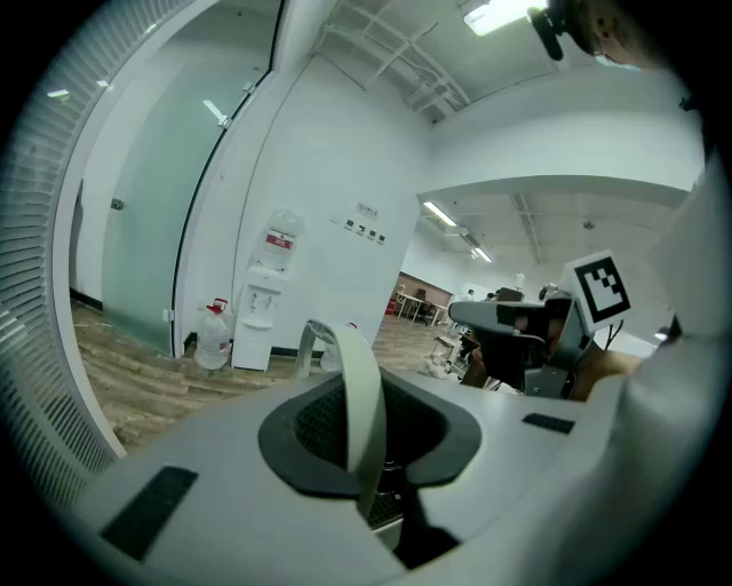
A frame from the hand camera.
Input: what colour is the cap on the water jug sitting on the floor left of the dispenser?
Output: The cap is red.
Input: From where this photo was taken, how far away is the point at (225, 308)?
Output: 3.9 feet
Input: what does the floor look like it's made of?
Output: wood or wood-look planks
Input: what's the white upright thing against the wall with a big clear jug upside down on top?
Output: It's a water dispenser.
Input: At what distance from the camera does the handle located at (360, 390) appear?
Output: 0.3 feet
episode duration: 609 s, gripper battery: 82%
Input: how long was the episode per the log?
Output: 609 s
